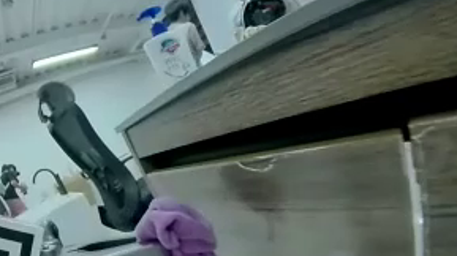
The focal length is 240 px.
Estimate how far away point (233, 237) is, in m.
0.308
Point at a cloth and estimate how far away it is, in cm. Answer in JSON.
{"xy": [182, 234], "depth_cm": 23.0}
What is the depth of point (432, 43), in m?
0.098
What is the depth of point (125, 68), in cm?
477.5
